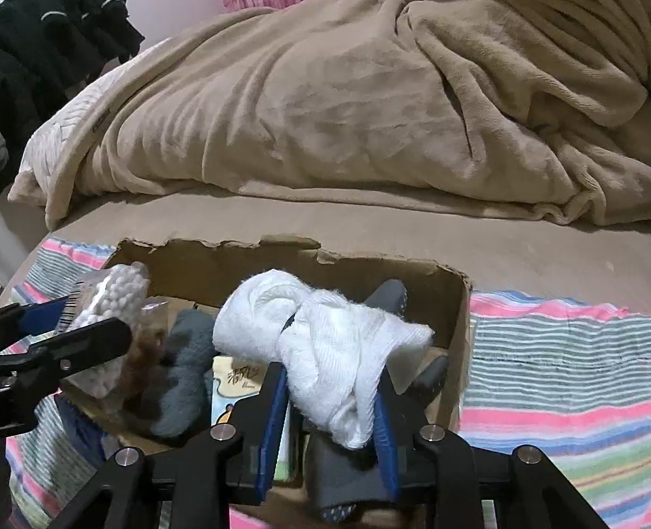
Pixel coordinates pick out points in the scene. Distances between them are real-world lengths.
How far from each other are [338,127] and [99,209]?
0.495 m

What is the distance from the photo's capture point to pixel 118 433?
0.127m

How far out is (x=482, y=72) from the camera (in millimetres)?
246

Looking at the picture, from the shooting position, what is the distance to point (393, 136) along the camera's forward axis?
0.297 meters

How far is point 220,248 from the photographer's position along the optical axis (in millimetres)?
193

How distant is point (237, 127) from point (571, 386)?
1.326ft

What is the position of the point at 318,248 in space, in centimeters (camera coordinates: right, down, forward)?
(-0.4, -0.8, 16.8)

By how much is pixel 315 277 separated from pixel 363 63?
245 mm

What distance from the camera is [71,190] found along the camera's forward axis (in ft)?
1.594

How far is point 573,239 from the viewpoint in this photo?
0.268 meters

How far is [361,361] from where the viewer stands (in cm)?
10.2

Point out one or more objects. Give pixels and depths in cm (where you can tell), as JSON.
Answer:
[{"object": "white rolled cloth", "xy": [325, 346], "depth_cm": 11.0}, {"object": "brown snack bag", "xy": [146, 352], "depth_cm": 18.8}, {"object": "swabs", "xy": [115, 303], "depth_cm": 13.5}, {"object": "tan blanket", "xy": [384, 97], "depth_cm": 28.8}, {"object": "small printed packet", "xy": [236, 383], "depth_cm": 15.5}, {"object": "box", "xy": [458, 320]}]

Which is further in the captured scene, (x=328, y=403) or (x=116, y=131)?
(x=116, y=131)

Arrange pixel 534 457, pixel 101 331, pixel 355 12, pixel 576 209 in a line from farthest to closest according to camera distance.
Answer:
1. pixel 355 12
2. pixel 576 209
3. pixel 101 331
4. pixel 534 457

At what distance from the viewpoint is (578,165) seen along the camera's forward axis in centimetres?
24.0

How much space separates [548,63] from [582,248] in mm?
188

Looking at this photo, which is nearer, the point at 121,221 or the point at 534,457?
the point at 534,457

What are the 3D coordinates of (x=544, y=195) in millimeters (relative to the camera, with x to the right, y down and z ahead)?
(225, -74, 277)
